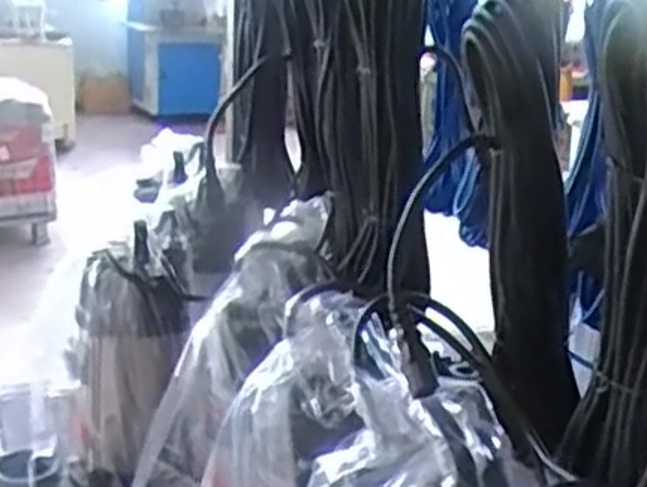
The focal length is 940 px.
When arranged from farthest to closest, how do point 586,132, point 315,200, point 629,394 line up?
point 315,200 > point 586,132 > point 629,394

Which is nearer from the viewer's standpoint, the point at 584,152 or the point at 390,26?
the point at 584,152

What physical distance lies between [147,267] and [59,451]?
234 mm

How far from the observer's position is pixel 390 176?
909 mm

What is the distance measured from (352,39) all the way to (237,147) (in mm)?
364

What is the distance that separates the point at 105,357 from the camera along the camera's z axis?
39.50 inches

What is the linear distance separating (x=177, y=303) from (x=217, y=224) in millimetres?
223

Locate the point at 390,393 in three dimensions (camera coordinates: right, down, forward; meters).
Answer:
(0.046, 0.103, 0.649)

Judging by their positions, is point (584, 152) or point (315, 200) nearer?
point (584, 152)

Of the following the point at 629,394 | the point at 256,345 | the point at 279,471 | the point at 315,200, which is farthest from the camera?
the point at 315,200

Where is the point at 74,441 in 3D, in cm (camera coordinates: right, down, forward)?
(-28.3, 22.5, 108.8)

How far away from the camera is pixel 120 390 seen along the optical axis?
40.30 inches

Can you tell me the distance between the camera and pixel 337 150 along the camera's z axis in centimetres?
101.1

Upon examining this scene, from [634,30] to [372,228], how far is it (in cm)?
45.0

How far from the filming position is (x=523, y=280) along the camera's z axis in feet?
2.265

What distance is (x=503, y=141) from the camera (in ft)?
2.118

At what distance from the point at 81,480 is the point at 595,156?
28.12 inches

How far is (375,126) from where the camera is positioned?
2.939ft

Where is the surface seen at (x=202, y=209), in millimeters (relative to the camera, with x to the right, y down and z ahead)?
(-156, -45, 1223)

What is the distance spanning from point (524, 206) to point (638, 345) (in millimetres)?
143

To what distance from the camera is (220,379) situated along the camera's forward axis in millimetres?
900

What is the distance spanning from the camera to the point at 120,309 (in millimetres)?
1009

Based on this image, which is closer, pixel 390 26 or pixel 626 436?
pixel 626 436
